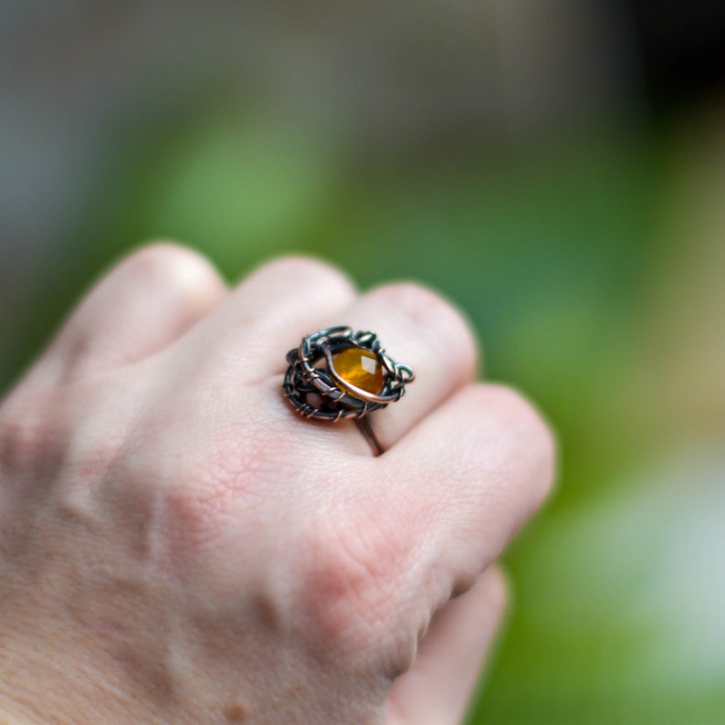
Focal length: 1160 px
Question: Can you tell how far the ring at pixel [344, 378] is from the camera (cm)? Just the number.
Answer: 19.9

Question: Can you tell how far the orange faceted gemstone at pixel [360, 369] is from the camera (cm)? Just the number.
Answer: 20.2

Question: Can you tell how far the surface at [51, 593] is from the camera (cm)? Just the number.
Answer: 19.0

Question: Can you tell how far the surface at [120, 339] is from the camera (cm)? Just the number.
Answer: 22.3

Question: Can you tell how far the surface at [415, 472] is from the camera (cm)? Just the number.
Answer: 19.4

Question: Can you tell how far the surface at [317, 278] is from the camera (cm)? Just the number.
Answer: 22.6

